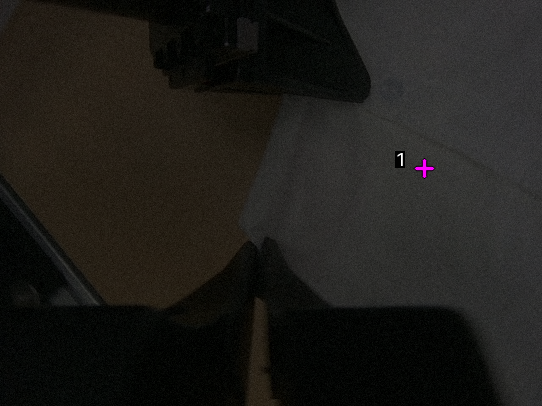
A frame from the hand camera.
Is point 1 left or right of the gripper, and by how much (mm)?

86 millimeters right to line up with point 1.

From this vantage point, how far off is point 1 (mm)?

Somewhere near 177 millimeters.

